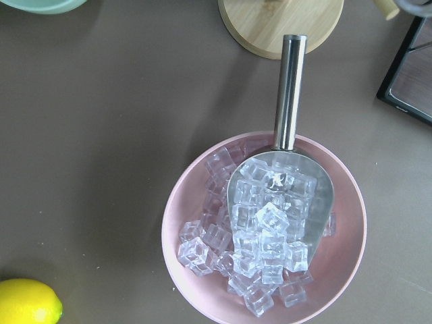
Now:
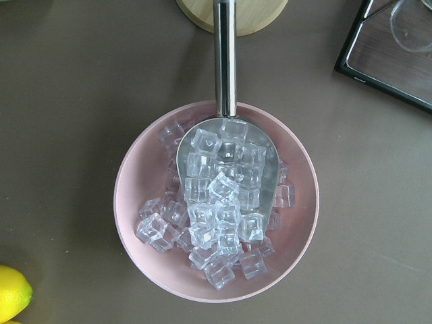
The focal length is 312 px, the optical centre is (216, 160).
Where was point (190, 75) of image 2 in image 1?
[232, 96]
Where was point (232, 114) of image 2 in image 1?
[290, 147]
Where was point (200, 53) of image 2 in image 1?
[243, 74]
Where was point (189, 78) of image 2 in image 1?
[231, 99]
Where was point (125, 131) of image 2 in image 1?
[164, 149]
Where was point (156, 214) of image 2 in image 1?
[198, 238]
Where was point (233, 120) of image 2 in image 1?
[290, 153]
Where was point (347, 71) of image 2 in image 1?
[391, 100]
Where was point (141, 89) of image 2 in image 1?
[182, 108]
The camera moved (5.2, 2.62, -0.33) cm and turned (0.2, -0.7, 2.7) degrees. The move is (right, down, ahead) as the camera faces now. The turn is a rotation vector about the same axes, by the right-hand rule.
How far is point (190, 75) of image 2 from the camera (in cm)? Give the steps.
Same point in image 1: (232, 96)
Lens distortion: small
With the camera's turn undone = (232, 96) rotated by (-0.2, 0.7, -2.7) degrees = (233, 96)
Parallax in x = 233 − 190 = 43 px
Pixels from centre = 233 − 216 = 17 px
Depth = (focal length × move right − pixels from centre × move ahead) ÷ parallax = (312 × 5.2 − 17 × (-0.33)) ÷ 43 = (1622.4 − (-5.61)) ÷ 43 = 1628.01 ÷ 43 = 37.9 cm
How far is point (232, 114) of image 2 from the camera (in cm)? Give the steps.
Same point in image 1: (290, 147)
Lens distortion: small
With the camera's turn undone = (290, 147) rotated by (-0.2, 0.7, -2.7) degrees = (293, 144)
Parallax in x = 293 − 232 = 61 px
Pixels from centre = 293 − 216 = 77 px
Depth = (focal length × move right − pixels from centre × move ahead) ÷ parallax = (312 × 5.2 − 77 × (-0.33)) ÷ 61 = (1622.4 − (-25.41)) ÷ 61 = 1647.81 ÷ 61 = 27.0 cm
